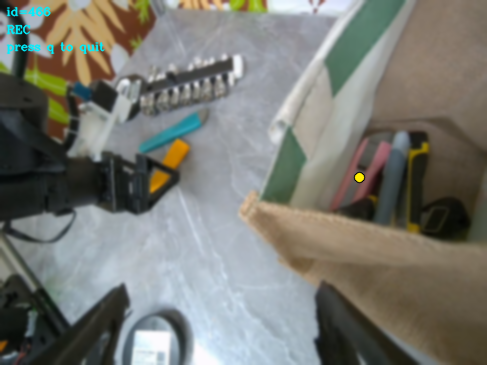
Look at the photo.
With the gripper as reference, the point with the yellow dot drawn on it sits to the right.
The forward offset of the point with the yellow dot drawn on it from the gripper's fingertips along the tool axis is 181 mm.
